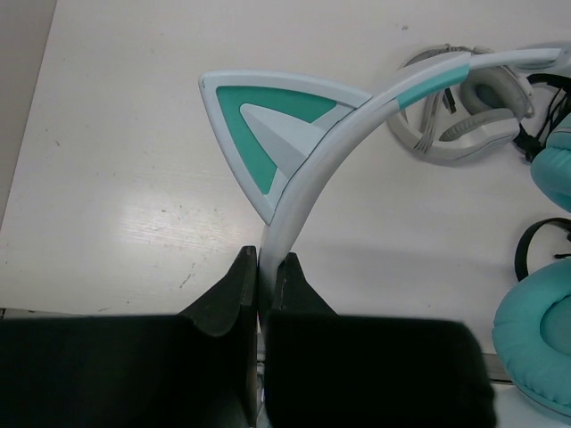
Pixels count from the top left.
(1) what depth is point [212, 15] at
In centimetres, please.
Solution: The camera is 57.4cm from point [212, 15].
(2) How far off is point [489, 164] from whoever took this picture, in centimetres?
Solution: The camera is 61.2cm from point [489, 164].
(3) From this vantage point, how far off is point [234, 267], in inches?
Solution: That's 4.5in.
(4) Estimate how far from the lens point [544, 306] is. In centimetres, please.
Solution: 16.0cm, roughly.
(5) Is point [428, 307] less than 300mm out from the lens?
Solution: No
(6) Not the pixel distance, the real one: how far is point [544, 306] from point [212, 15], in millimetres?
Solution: About 608mm apart.
